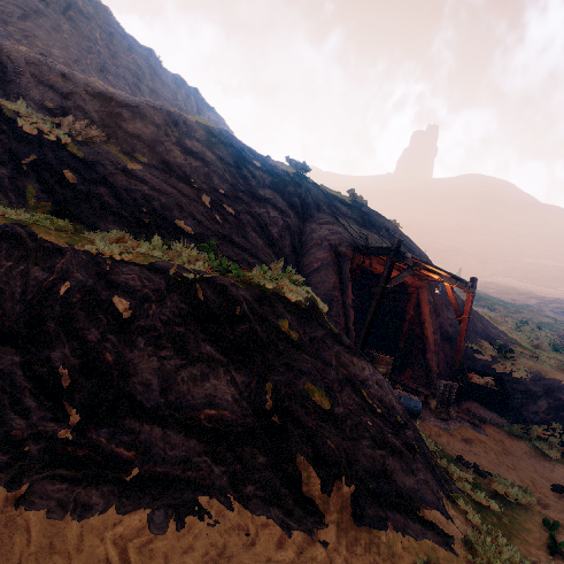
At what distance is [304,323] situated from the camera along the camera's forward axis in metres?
6.62

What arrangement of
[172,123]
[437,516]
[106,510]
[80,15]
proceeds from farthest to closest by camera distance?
[80,15] → [172,123] → [437,516] → [106,510]

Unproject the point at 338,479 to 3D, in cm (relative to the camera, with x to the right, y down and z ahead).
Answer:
(70, 238, 459)

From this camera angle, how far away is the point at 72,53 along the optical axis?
85.6 ft

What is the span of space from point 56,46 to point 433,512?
107ft

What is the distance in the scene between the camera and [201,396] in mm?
4863

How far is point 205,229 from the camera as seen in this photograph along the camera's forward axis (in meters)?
9.69

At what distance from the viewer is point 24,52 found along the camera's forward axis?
12715 millimetres

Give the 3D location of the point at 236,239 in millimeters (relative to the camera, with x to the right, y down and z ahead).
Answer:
(-1231, -1199, 10162)

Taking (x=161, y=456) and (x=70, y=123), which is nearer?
(x=161, y=456)

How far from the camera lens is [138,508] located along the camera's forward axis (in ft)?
12.3

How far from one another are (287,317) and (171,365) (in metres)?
2.18

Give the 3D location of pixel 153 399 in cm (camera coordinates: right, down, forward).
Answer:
(-152, 138, 466)

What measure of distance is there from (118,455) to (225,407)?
49.2 inches

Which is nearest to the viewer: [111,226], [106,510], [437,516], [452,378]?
[106,510]

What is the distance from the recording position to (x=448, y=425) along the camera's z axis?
10.7 metres

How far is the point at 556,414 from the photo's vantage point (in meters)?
12.4

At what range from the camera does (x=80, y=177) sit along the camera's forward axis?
8.54 meters

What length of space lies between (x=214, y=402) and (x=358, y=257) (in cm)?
996

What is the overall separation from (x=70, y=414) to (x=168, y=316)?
1.73 m

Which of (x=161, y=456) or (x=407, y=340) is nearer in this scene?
(x=161, y=456)

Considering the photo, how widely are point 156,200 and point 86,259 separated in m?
4.33

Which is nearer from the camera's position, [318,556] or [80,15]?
[318,556]
